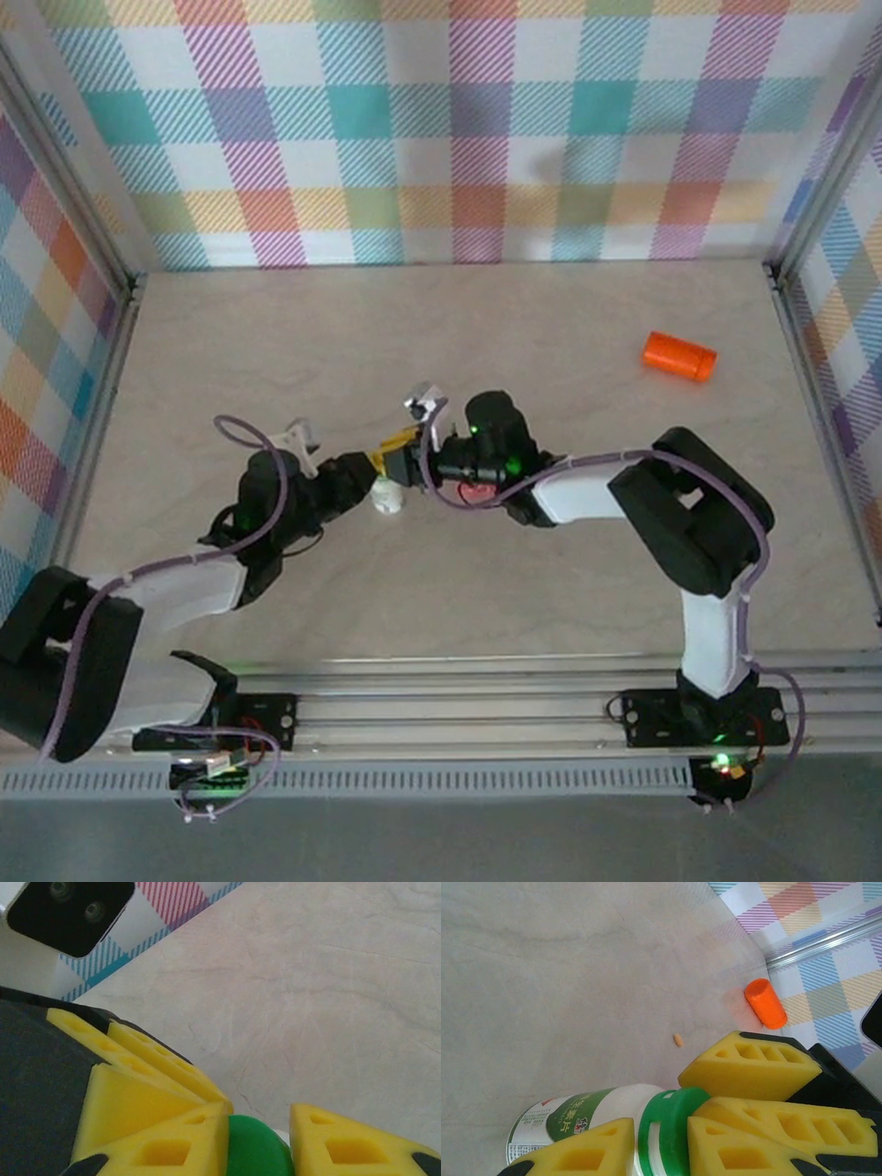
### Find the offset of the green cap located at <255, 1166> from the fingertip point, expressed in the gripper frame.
left 1 millimetre, down 4 millimetres, back 12 millimetres

